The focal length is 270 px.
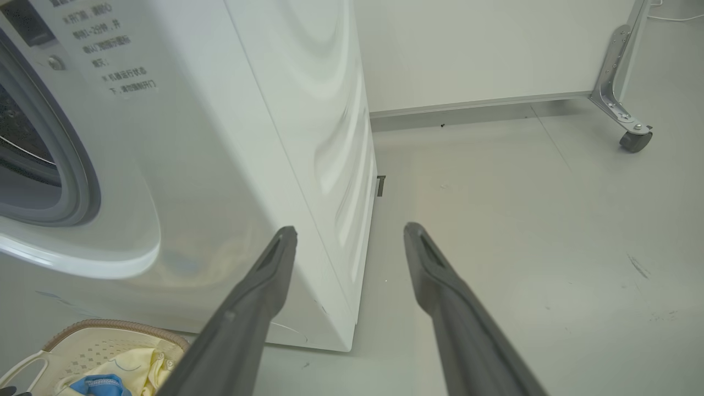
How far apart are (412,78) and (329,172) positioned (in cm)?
52.3

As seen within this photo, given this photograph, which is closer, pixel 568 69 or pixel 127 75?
pixel 127 75

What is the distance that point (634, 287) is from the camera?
405 mm

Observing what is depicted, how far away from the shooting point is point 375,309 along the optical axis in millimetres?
459

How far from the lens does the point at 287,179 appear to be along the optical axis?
0.695ft

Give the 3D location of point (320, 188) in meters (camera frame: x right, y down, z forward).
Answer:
(-0.032, -0.008, 0.281)

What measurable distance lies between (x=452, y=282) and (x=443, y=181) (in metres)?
0.605

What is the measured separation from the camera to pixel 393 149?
78.4cm

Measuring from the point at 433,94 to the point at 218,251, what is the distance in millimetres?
686

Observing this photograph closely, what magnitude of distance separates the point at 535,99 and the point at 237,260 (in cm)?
82.8

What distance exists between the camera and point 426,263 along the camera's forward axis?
9.1 centimetres

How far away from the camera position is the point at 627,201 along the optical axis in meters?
0.517

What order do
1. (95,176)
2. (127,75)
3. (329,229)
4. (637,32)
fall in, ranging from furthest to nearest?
(637,32) > (329,229) > (95,176) > (127,75)

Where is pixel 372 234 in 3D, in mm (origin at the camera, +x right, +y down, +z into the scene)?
(44, 80, 574)

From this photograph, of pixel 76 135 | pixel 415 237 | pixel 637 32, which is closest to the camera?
pixel 415 237

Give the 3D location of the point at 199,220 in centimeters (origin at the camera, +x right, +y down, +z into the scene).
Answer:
(-11.4, 1.9, 20.4)

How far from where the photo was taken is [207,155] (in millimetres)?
157

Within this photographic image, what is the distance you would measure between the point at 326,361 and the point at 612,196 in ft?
2.064

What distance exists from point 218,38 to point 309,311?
0.859ft

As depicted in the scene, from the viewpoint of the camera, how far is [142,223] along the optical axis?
255 millimetres

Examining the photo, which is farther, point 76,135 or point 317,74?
point 317,74

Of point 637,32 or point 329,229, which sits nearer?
point 329,229

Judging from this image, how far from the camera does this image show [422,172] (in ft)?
2.265
